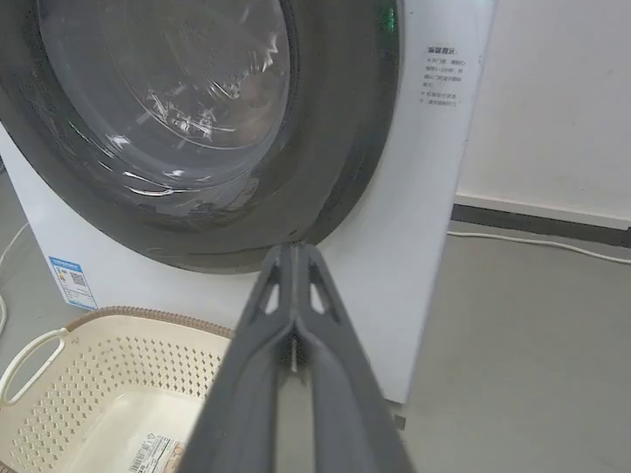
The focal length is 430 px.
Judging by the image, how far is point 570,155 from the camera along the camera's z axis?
870 millimetres

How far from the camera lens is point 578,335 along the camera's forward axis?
0.75m

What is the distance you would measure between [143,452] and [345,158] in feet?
1.58

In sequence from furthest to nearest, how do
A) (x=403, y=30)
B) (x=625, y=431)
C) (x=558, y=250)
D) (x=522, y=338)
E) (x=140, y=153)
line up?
(x=558, y=250) → (x=522, y=338) → (x=625, y=431) → (x=140, y=153) → (x=403, y=30)

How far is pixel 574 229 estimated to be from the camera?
943 mm

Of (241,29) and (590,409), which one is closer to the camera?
(241,29)

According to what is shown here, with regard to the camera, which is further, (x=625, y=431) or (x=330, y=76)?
(x=625, y=431)

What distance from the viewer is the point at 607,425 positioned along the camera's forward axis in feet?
2.02

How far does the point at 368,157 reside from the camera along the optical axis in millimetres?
349

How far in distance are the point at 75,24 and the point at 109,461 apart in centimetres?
54.7

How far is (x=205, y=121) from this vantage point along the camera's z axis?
18.99 inches

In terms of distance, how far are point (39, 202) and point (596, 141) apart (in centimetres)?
98.4

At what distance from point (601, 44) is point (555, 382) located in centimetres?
57.5

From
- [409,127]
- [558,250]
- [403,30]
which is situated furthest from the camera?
[558,250]

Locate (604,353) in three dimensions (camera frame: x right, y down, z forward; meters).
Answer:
(0.469, 0.191, 0.719)

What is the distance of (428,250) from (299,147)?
0.17m

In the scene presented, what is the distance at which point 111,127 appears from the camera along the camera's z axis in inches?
20.21

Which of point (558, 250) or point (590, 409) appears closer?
point (590, 409)

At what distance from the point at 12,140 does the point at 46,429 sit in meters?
0.39

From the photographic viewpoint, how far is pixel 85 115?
499 mm

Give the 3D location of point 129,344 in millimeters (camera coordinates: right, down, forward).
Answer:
(-268, 155, 594)

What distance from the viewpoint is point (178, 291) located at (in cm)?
61.2

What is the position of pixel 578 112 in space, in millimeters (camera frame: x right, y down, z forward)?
(490, -233, 822)
